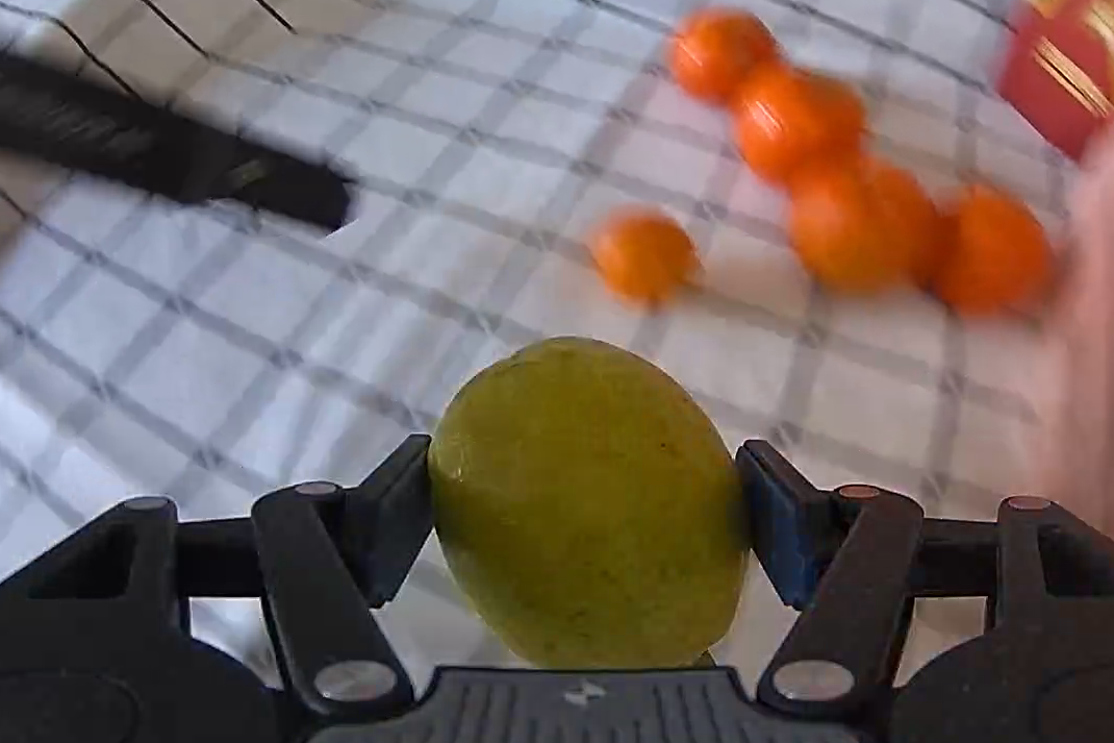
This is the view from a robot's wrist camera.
Which side of the mandarin at (862, 223), right or left from the camera's view, can a gripper come in from sideways with no risk of bumping the small orange at (641, 251)?
Answer: right
Which side edge of the image is the mandarin at (862, 223) not close to, right or left?
Answer: left
